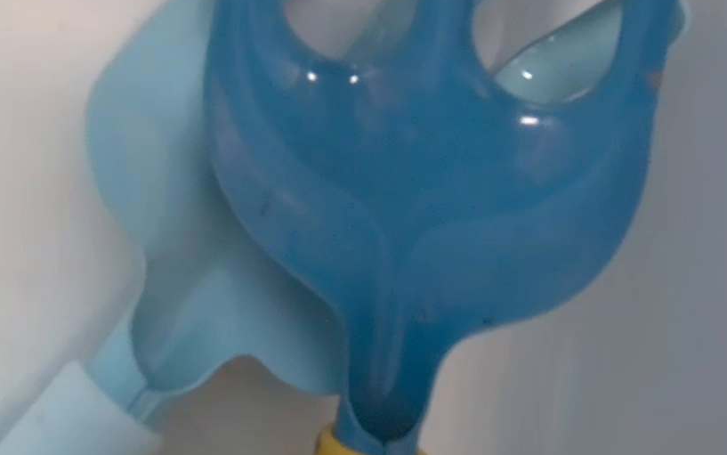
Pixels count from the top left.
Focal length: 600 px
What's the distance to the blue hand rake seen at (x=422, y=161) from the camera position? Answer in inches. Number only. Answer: 3.6
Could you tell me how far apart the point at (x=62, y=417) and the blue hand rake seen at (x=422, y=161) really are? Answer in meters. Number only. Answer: 0.062
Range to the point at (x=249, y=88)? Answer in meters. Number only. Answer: 0.085
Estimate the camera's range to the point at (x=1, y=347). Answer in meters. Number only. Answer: 0.082
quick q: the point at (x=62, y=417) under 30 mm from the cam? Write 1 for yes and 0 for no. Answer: 0
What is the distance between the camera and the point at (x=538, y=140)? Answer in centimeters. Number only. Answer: 9.7
